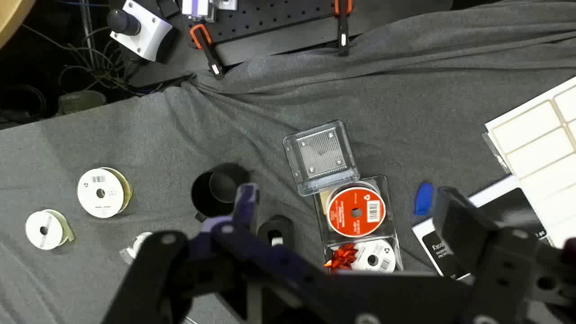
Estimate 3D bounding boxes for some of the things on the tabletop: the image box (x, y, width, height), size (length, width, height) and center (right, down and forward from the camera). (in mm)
clear plastic container: [283, 121, 77, 75], [112, 110, 46], [59, -7, 596] mm

